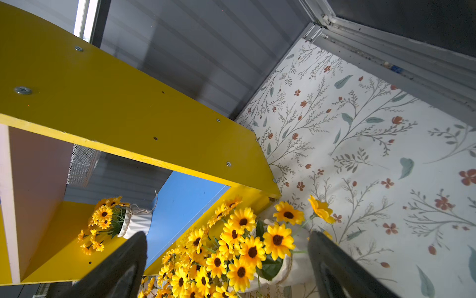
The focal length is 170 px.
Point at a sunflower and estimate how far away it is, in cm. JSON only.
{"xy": [278, 241], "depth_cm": 19.7}
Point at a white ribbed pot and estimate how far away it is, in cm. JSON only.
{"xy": [137, 218], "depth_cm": 54.4}
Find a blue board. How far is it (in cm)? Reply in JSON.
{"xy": [187, 195], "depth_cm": 40.3}
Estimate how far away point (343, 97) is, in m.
0.314
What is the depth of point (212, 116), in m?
0.397
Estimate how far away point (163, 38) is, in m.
0.445
